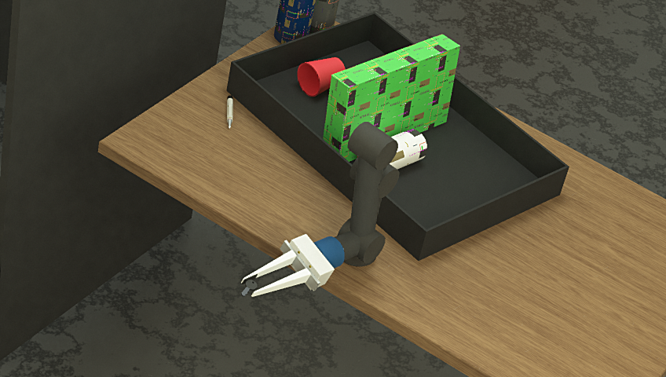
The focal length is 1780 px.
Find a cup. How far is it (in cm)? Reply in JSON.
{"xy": [318, 75], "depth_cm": 368.0}
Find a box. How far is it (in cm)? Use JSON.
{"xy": [393, 93], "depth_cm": 355.4}
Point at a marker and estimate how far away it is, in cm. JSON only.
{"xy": [229, 110], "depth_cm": 362.9}
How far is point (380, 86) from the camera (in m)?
3.514
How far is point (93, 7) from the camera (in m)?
3.665
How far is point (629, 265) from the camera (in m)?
3.487
